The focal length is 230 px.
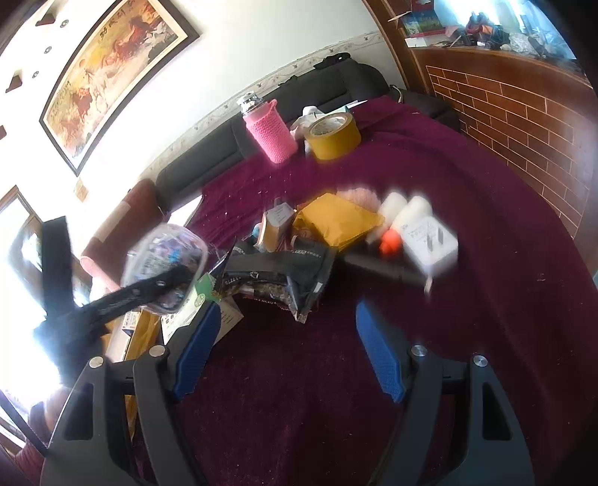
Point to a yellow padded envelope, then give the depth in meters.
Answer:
(336, 221), 0.217 meters

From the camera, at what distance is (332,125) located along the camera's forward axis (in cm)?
41.4

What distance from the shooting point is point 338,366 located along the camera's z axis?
166mm

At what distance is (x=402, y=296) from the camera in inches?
6.94

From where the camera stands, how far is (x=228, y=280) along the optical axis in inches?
8.77

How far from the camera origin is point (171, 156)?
5.367 ft

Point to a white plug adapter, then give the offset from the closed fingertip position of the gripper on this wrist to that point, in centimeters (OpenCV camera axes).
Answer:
(430, 239), offset (12.2, -4.2, 4.2)

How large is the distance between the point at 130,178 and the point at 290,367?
2.25m

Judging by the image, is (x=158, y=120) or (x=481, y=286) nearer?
(x=481, y=286)

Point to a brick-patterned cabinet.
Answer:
(523,123)

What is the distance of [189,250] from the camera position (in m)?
0.24

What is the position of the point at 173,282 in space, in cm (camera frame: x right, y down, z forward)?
(-11.4, 3.6, 21.0)

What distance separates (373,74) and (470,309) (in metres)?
1.51

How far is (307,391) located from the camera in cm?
16.3

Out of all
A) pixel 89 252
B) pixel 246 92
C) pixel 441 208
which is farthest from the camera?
pixel 246 92

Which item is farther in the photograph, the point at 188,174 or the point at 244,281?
the point at 188,174

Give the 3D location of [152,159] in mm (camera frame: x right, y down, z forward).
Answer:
(-1160, -742, 1639)

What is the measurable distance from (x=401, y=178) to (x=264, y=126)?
0.33 metres

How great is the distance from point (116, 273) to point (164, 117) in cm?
121.9

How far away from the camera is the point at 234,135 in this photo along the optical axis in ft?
4.46
